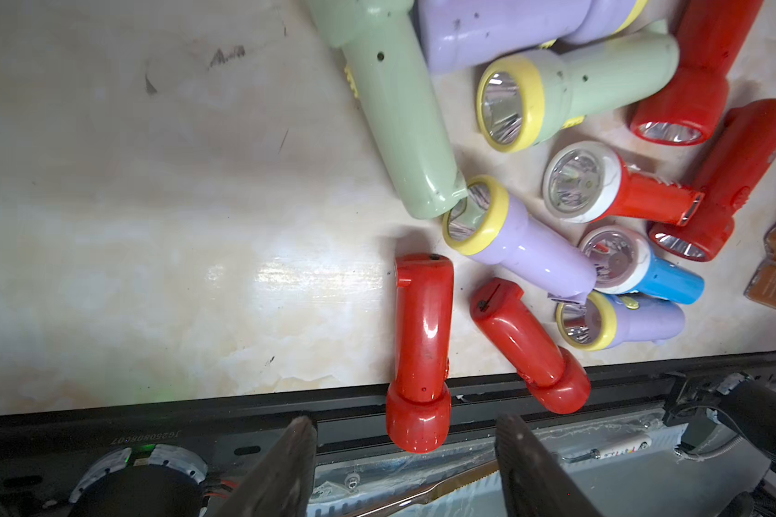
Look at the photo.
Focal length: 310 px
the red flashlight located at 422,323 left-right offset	right: 12 millimeters
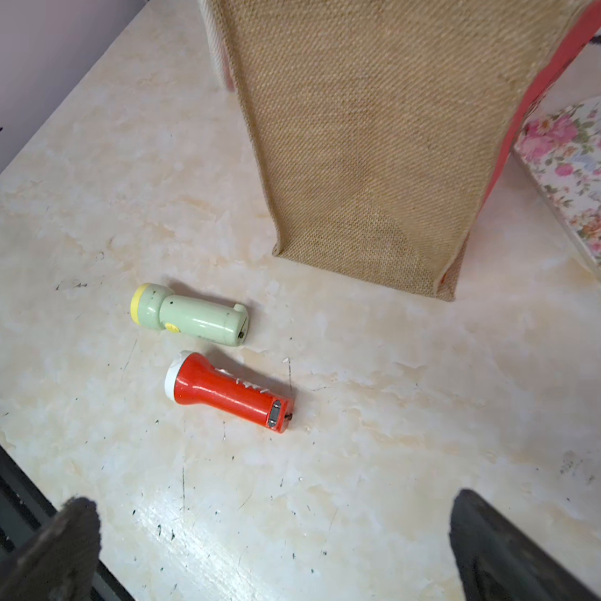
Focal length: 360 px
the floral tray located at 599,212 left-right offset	right: 304 millimeters
